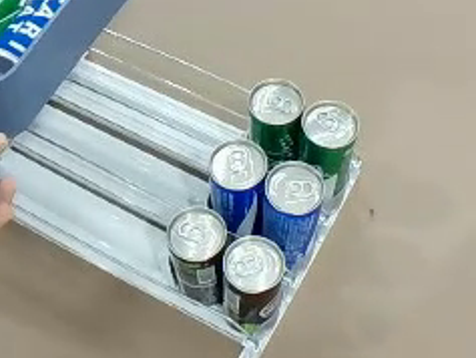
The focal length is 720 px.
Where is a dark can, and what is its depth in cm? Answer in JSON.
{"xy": [197, 232], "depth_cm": 61.2}
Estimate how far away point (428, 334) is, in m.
0.690
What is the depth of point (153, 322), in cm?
70.6
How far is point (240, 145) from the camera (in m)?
0.635
